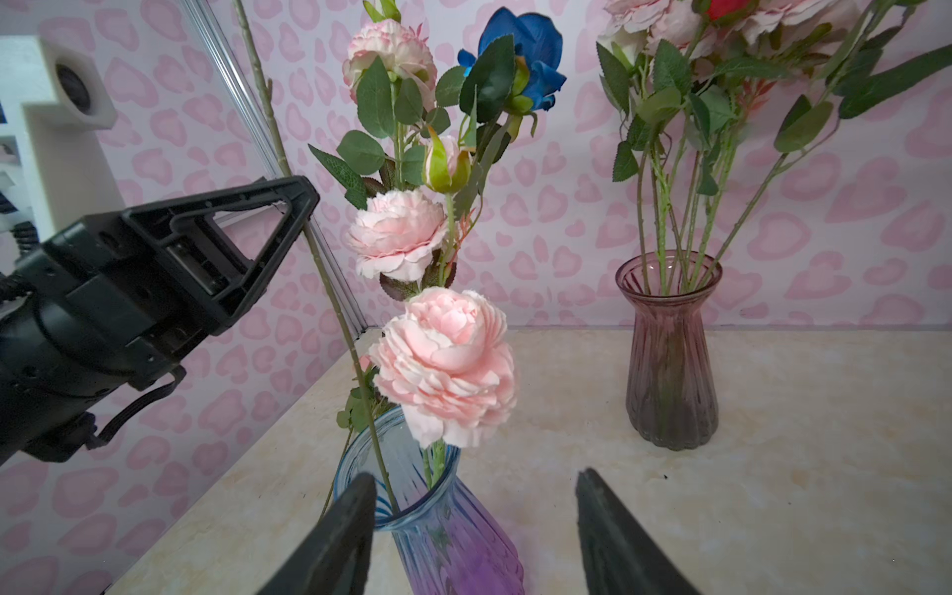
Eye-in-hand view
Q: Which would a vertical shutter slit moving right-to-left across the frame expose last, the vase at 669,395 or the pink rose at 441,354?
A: the pink rose
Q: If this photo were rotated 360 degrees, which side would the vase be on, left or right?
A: right
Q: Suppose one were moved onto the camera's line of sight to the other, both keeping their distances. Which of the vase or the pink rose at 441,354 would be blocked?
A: the vase
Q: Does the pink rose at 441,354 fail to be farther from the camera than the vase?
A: yes
